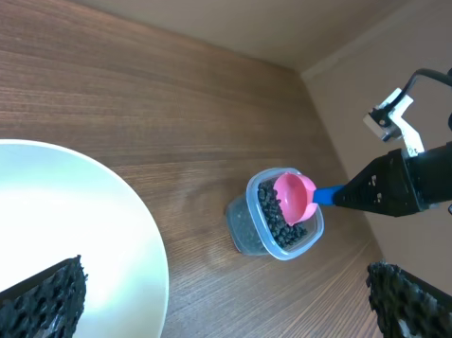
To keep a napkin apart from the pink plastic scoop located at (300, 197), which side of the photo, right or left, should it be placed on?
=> left
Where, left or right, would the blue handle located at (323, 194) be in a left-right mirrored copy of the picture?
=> left
